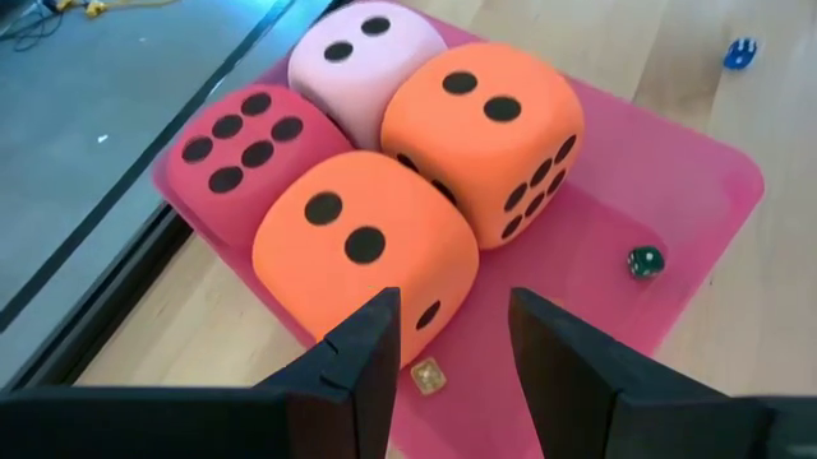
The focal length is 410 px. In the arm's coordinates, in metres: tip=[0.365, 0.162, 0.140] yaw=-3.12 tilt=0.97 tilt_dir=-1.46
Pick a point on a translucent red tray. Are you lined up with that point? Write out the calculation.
Translucent red tray: pixel (691, 191)
Spot straight below the gripper: (466, 415)
Error right in the image ≈ 0.146 m
Error up in the image ≈ 0.115 m
Image right, in the arm's axes = (cos(yaw), sin(yaw)) = (cos(-3.12), sin(-3.12)) = (-1.000, -0.022)
Image up, in the arm's axes = (-sin(yaw), cos(yaw)) = (0.022, -1.000)
Move = error right · image right + error up · image up = 0.146 · (-1.000, -0.022) + 0.115 · (0.022, -1.000) = (-0.143, -0.118) m
Target = tip + move = (0.365, 0.162) + (-0.143, -0.118) = (0.222, 0.044) m
Length of the move = √((-0.143)² + (-0.118)²) = 0.185 m
Lined up (within 0.02 m)? 0.185 ≥ 0.02, so no
